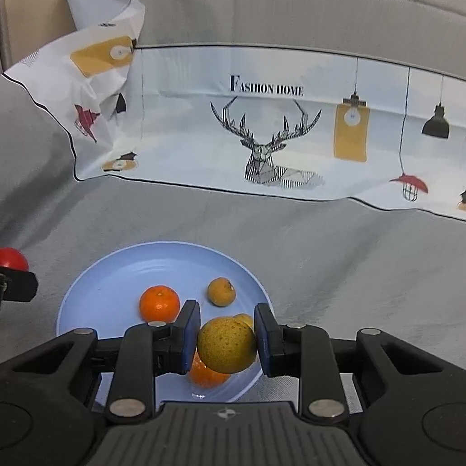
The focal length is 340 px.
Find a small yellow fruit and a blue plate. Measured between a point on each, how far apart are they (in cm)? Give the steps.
Small yellow fruit: pixel (220, 292), depth: about 32.3 cm
Blue plate: pixel (101, 300), depth: about 31.9 cm
Difference in the image plane: about 11.9 cm
Depth difference = 32.3 - 31.9 = 0.4 cm
Total distance = sqrt(difference in the image plane^2 + depth difference^2) = sqrt(11.9^2 + 0.4^2) = 11.9 cm
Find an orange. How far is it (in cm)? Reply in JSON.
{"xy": [159, 303], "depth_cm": 29.7}
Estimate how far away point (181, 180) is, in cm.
50.9
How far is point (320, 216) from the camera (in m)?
0.44
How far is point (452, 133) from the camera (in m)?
0.51
